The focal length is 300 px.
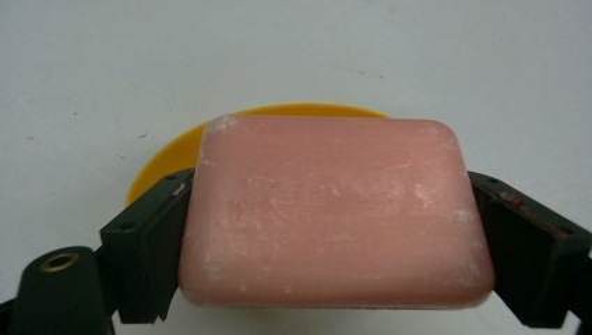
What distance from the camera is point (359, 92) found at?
204 mm

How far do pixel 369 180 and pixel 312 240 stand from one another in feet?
0.070

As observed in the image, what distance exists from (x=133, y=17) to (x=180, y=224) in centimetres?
20.3

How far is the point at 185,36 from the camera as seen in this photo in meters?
0.210

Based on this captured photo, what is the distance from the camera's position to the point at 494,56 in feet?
0.752

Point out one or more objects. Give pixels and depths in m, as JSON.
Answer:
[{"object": "shallow orange plastic dish", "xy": [164, 158], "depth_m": 0.118}]

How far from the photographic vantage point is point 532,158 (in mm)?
197

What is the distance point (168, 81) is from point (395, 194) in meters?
0.172

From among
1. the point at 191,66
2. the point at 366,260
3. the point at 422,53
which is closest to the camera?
the point at 366,260

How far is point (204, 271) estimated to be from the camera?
6.7 centimetres

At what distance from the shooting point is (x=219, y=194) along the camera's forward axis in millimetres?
75

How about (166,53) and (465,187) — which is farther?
(166,53)

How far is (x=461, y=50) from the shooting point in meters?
0.228

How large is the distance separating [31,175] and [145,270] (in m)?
0.153

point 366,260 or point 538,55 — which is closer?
point 366,260

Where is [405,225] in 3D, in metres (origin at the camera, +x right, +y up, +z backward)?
(0.026, -0.014, -0.072)

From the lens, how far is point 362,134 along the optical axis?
0.083 metres

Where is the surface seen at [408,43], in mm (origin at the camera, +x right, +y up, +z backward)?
(84, 93, -226)
